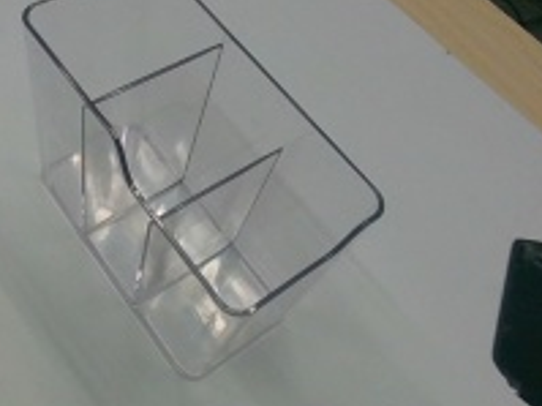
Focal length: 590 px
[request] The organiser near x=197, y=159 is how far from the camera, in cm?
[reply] 27.5 centimetres.
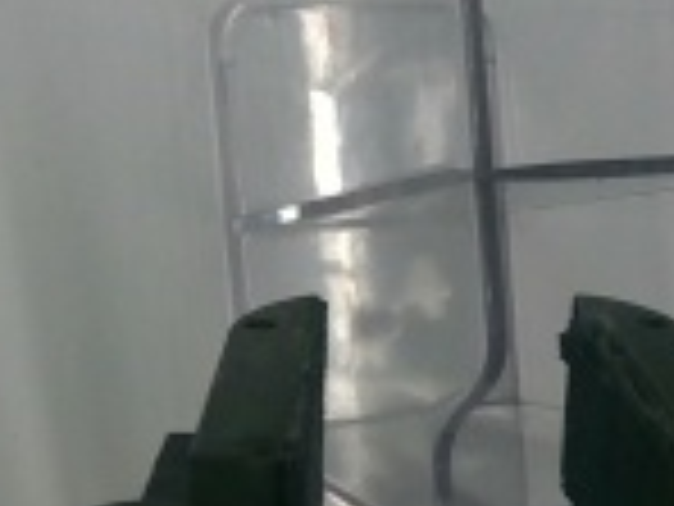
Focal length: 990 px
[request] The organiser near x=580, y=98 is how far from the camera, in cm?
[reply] 21.4 centimetres.
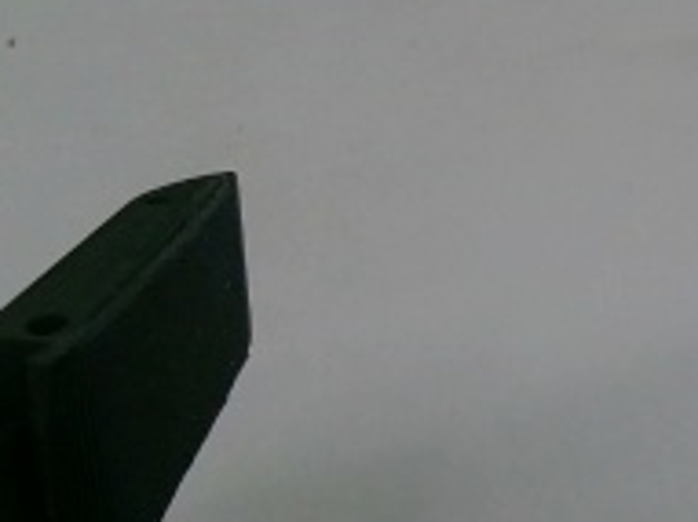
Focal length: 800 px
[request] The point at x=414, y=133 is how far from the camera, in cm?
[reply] 27.5 centimetres.
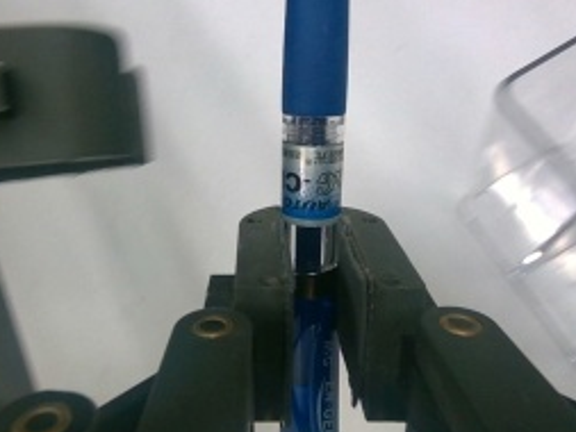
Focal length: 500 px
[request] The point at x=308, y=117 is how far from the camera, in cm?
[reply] 9.0 centimetres.
